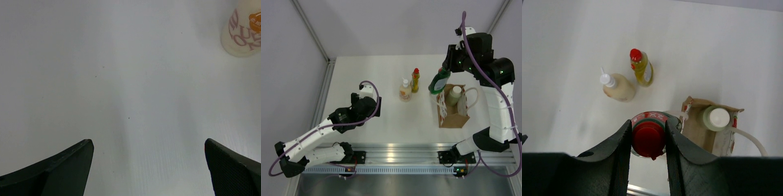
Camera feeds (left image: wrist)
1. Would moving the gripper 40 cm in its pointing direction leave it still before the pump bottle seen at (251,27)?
No.
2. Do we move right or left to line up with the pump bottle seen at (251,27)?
Right, as far as I can tell.
